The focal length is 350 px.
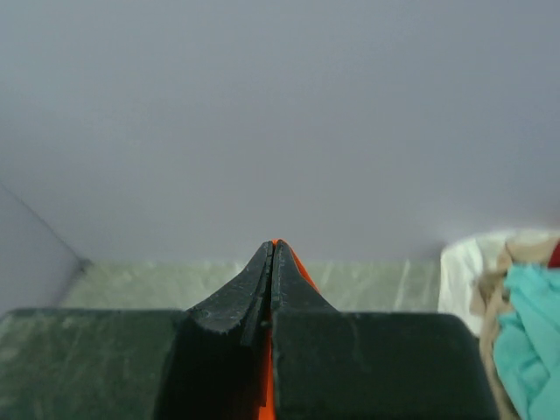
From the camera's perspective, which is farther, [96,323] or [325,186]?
[325,186]

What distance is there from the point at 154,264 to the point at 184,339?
0.86 meters

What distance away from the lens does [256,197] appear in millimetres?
623

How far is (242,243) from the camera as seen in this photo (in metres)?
0.73

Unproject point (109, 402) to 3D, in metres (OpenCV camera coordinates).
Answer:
(-0.015, 0.017, 0.029)

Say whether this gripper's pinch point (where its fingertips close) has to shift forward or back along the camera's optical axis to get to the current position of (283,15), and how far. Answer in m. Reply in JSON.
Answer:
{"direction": "forward", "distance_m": 0.242}

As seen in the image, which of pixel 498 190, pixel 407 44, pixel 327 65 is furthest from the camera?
pixel 498 190

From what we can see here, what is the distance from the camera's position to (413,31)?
0.38 metres

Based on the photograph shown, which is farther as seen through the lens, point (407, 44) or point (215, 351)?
point (407, 44)

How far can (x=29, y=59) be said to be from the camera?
49.4 cm

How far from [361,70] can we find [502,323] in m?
0.39

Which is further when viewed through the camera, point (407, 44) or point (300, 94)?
point (300, 94)

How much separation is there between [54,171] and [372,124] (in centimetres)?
60.8

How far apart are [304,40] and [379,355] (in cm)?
43.4

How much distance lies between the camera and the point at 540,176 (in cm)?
49.0

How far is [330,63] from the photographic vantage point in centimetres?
42.4

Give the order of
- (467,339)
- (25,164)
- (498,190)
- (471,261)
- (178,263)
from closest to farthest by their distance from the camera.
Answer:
1. (467,339)
2. (498,190)
3. (471,261)
4. (25,164)
5. (178,263)

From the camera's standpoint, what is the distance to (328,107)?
0.47 meters

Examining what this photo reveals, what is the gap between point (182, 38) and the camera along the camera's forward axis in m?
0.43

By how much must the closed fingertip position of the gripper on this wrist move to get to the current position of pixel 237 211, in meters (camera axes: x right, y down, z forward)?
(-0.089, -0.013, 0.510)

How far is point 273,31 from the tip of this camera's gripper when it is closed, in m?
0.34

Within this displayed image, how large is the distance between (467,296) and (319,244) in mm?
276

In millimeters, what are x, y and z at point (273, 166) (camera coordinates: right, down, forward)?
(-22, -68, 565)

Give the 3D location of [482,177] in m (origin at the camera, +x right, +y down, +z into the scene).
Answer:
(0.291, -0.046, 0.509)

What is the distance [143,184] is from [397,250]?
502 millimetres

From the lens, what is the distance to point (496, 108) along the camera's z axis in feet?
1.41

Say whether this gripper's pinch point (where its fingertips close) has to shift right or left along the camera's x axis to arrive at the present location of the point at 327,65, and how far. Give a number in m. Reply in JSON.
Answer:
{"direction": "right", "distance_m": 0.056}
